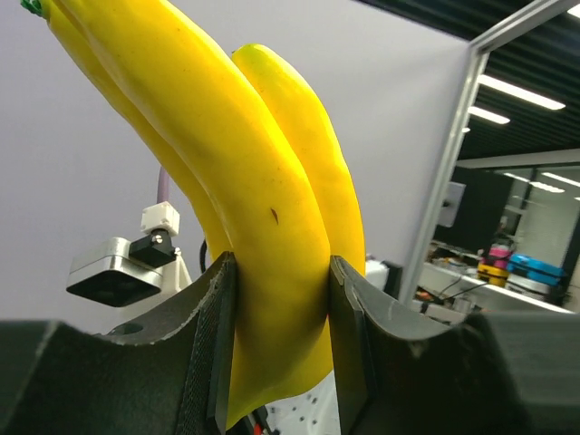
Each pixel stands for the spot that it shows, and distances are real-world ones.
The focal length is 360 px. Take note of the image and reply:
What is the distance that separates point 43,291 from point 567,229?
4.567 m

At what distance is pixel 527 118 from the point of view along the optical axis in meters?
3.551

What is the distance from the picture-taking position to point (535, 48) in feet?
8.842

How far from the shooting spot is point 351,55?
0.748 m

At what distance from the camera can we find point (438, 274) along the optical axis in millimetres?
913

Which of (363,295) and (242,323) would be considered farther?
(242,323)

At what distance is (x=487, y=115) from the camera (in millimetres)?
3721

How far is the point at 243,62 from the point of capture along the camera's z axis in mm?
134

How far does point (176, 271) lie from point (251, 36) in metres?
0.637

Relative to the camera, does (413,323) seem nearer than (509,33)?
Yes

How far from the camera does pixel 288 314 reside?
0.415ft

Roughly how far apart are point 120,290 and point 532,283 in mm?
4216

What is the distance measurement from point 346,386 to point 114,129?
744 millimetres

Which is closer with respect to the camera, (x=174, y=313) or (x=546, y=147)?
(x=174, y=313)

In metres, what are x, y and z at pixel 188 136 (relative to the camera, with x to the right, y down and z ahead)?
(-0.031, -0.025, 0.106)

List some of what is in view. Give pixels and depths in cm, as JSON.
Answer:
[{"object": "bananas", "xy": [264, 226], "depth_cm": 11.6}]

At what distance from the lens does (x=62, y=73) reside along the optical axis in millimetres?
684

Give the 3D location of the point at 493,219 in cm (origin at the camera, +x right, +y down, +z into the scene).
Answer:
(49.2, 0.1, 85.7)
